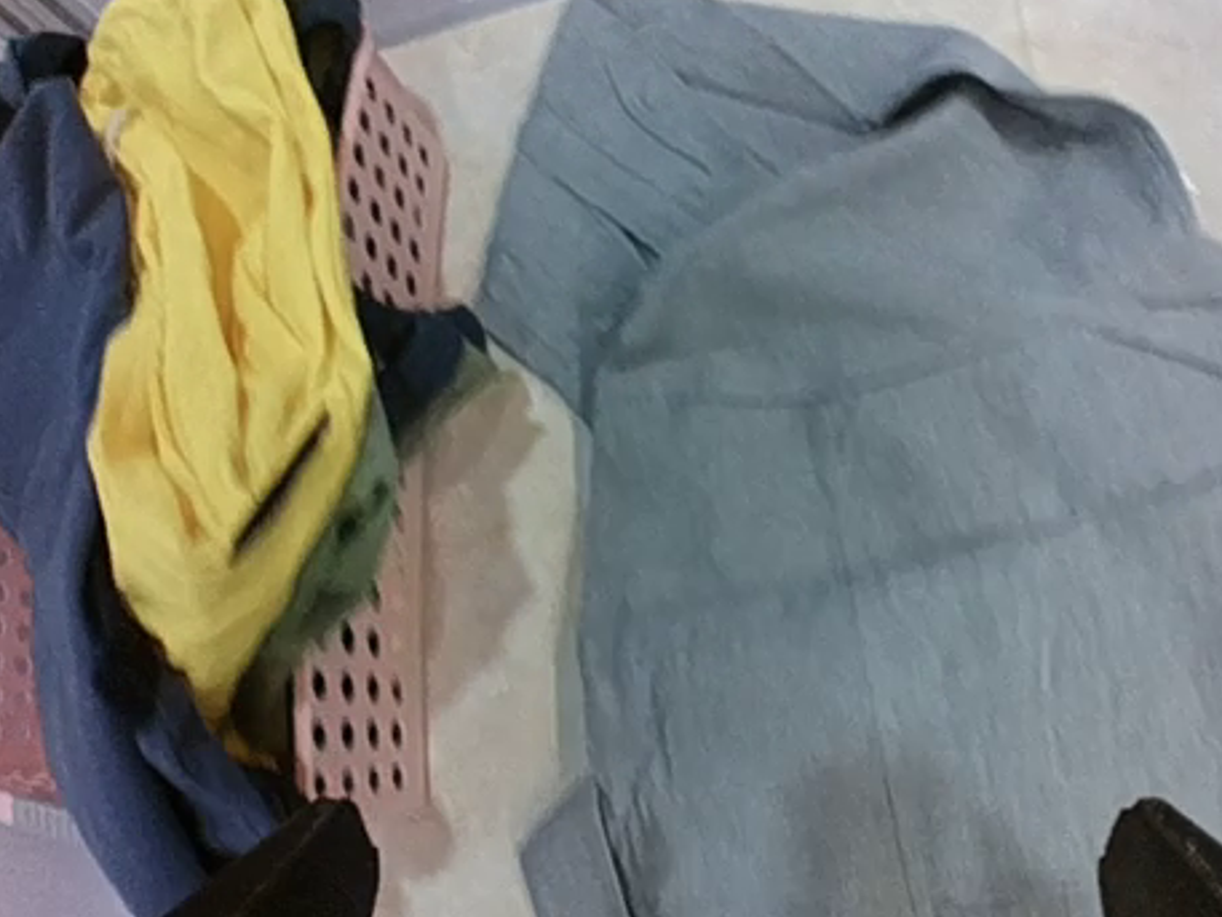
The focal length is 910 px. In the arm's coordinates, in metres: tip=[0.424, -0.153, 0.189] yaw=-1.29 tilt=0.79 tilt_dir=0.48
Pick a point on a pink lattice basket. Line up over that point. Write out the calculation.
Pink lattice basket: at (362, 677)
Going straight down, the gripper lands at: (848, 767)
Offset right in the picture ≈ -0.147 m
Offset up in the picture ≈ 0.022 m
Picture right, in the arm's axes = (cos(yaw), sin(yaw)) = (cos(-1.29), sin(-1.29)) = (0.277, -0.961)
Picture up, in the arm's axes = (-sin(yaw), cos(yaw)) = (0.961, 0.277)
Move = offset right · picture right + offset up · picture up = -0.147 · (0.277, -0.961) + 0.022 · (0.961, 0.277) = (-0.020, 0.147) m
New position = tip + move = (0.424, -0.153) + (-0.020, 0.147) = (0.404, -0.006) m
Length of the move = √((-0.020)² + 0.147²) = 0.148 m
Lined up already (within 0.02 m)? 0.148 ≥ 0.02, so no
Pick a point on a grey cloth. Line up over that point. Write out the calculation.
Grey cloth: at (1017, 514)
Going straight down, the gripper lands at: (848, 767)
Offset right in the picture ≈ 0.054 m
Offset up in the picture ≈ 0.077 m
Picture right, in the arm's axes = (cos(yaw), sin(yaw)) = (cos(-1.29), sin(-1.29)) = (0.277, -0.961)
Picture up, in the arm's axes = (-sin(yaw), cos(yaw)) = (0.961, 0.277)
Move = offset right · picture right + offset up · picture up = 0.054 · (0.277, -0.961) + 0.077 · (0.961, 0.277) = (0.089, -0.031) m
New position = tip + move = (0.424, -0.153) + (0.089, -0.031) = (0.513, -0.184) m
Length of the move = √(0.089² + (-0.031)²) = 0.094 m
Lined up already (within 0.02 m)? 0.094 ≥ 0.02, so no
